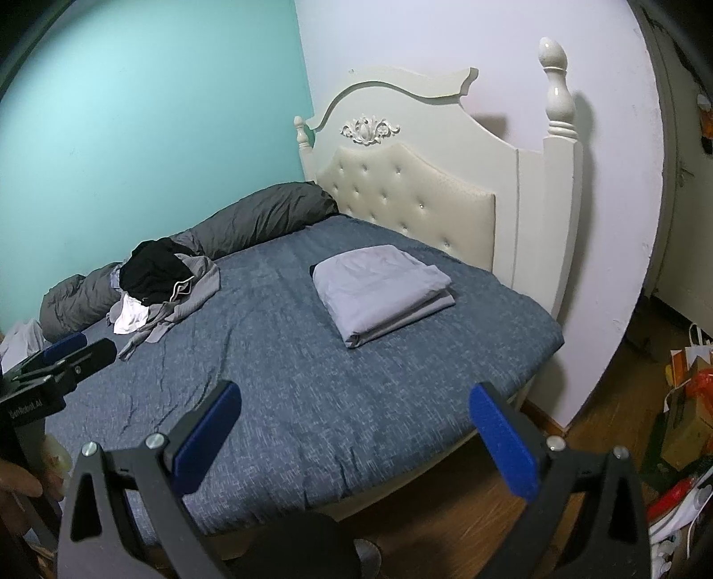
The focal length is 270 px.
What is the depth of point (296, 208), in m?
1.18
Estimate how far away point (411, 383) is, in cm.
43.6
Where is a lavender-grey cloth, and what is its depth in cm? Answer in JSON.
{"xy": [377, 290], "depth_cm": 60.3}
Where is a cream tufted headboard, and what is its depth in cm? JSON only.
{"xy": [404, 161], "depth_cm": 73.2}
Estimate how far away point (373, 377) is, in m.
0.47
